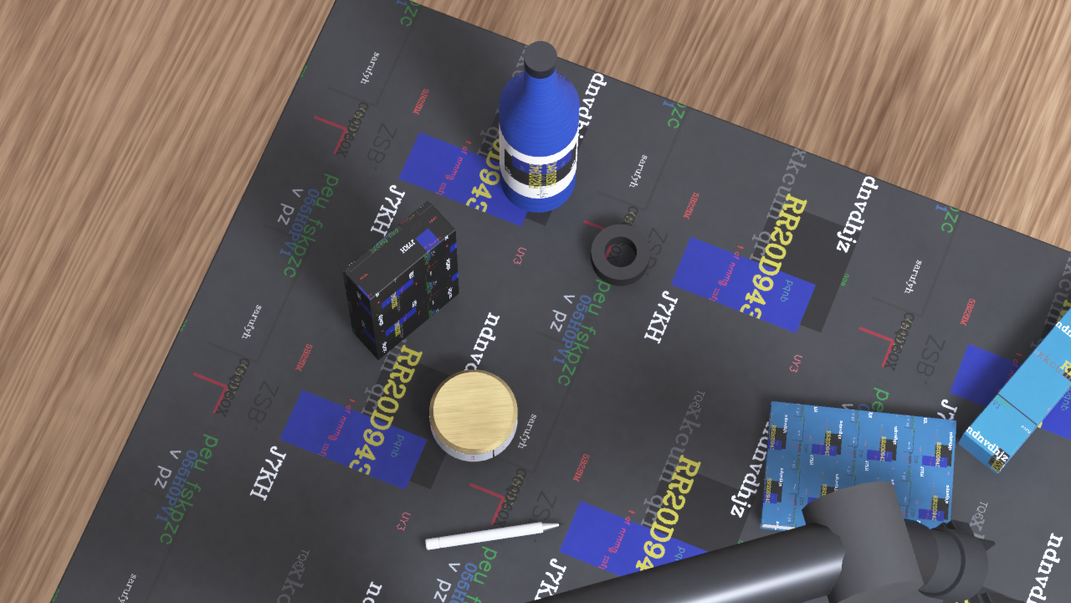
What's the distance from my viewpoint to the pen at (489, 534)?
[a] 9 feet
[b] 5 feet
[a]
Estimate depth: the book at (853, 456).
[a] 9 feet
[b] 6 feet
[a]
Please tell me the depth of the bottle at (538, 133) as seen from the camera.
[a] 17 feet
[b] 9 feet
[b]
I need to know which of the surface at (515, 199) and the surface at (822, 15) is farther from the camera.
[a] the surface at (515, 199)
[b] the surface at (822, 15)
[b]
Give me the depth of the surface at (791, 523).
[a] 18 feet
[b] 9 feet
[c] 5 feet
[d] 34 feet
[b]
Judge whether the surface at (600, 559) lies more than 6 feet away from the camera.
[a] Yes
[b] No
[a]
